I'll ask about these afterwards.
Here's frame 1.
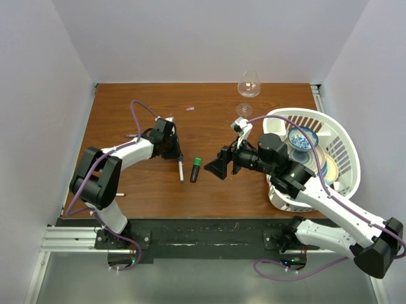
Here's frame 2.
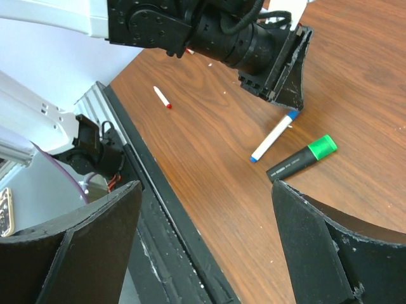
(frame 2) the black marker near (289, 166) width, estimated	0.025 m.
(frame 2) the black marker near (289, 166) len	0.105 m.
